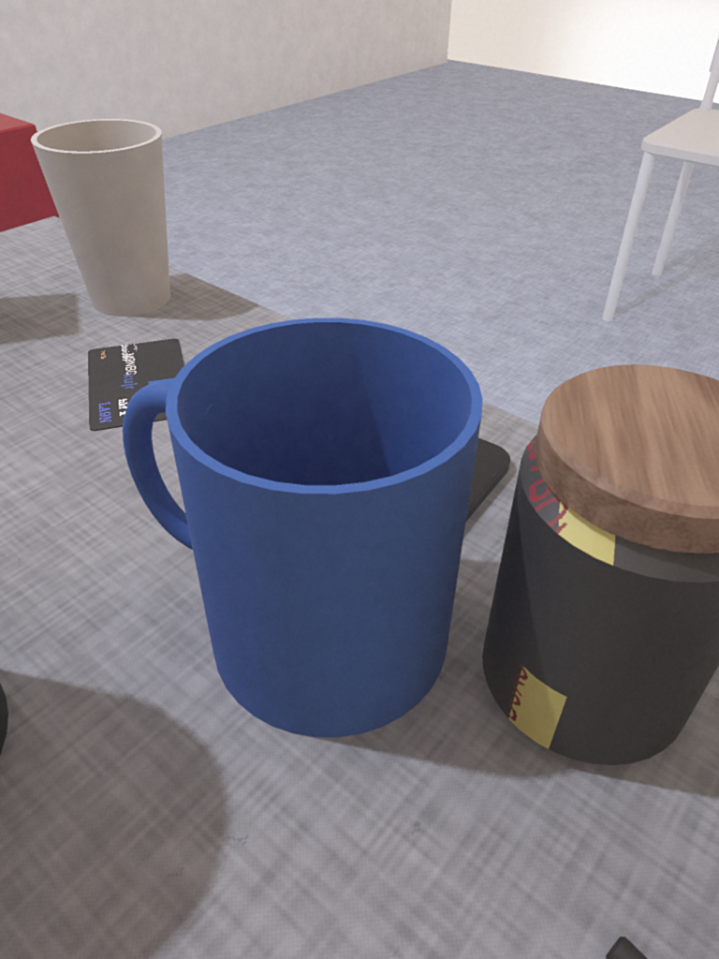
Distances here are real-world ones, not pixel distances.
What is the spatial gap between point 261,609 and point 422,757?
0.079m

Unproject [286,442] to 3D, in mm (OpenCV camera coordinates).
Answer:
(-27, -14, 260)

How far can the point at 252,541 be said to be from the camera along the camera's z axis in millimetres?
183

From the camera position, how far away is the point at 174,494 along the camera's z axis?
33.0cm

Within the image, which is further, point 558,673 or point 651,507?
point 558,673

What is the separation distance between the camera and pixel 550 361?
1.777m

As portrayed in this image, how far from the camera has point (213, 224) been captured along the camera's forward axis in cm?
245.6

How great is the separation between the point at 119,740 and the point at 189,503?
0.310ft

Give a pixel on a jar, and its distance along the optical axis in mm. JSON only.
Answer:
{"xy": [611, 566], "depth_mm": 173}

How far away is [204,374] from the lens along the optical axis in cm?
21.7

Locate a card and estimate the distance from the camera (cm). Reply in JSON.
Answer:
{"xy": [127, 376], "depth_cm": 40.5}

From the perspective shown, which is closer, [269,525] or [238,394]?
[269,525]

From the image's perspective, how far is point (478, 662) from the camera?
0.854ft

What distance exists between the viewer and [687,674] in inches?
7.71

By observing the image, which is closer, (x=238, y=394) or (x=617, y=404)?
(x=617, y=404)

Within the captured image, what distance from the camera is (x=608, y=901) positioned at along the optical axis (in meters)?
0.200

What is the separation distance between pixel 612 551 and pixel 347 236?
93.18 inches

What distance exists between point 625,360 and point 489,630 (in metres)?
1.702

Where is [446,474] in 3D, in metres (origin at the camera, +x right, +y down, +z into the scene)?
(0.022, -0.001, 0.181)
